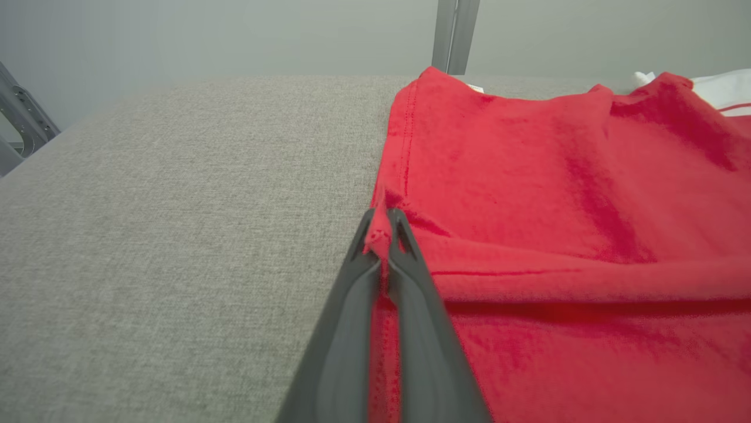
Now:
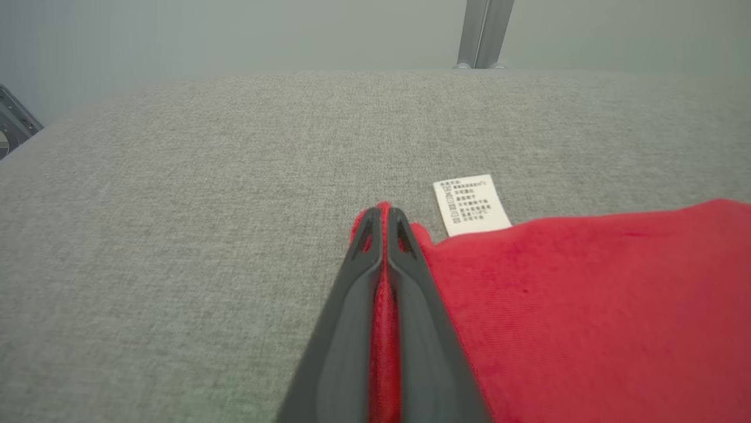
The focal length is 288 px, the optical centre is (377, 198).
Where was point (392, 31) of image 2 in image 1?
[373, 48]
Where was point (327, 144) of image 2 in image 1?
[310, 115]
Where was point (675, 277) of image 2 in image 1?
[508, 175]
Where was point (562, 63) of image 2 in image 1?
[519, 75]
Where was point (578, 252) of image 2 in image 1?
[454, 166]
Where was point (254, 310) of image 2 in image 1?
[261, 194]
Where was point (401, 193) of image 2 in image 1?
[355, 140]
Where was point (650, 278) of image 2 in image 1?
[492, 176]
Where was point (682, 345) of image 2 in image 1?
[500, 203]
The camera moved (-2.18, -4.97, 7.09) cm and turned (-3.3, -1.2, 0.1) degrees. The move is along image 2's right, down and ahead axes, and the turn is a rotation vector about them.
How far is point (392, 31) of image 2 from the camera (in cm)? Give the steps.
Same point in image 1: (373, 48)
Lens distortion: small
With the camera's turn undone = (373, 48) rotated by (3.3, 1.2, -0.1) degrees = (379, 26)
Disparity in x = 379 − 392 = -13 px
Pixels from centre = 379 − 377 = 2 px
Depth = (focal length × move right − pixels from centre × move ahead) ÷ disparity = (288 × (-2.18) − 2 × 7.09) ÷ (-13) = (-627.84 − 14.18) ÷ (-13) = -642.02 ÷ (-13) = 49.4 cm
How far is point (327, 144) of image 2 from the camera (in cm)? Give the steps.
Same point in image 1: (310, 115)
Lens distortion: small
With the camera's turn undone = (310, 115) rotated by (3.3, 1.2, -0.1) degrees = (315, 97)
Disparity in y = 97 − 144 = -47 px
Pixels from centre = 97 − 198 = -101 px
Depth = (focal length × move down − pixels from centre × move ahead) ÷ disparity = (288 × (-4.97) − (-101) × 7.09) ÷ (-47) = (-1431.36 − (-716.09)) ÷ (-47) = -715.27 ÷ (-47) = 15.2 cm
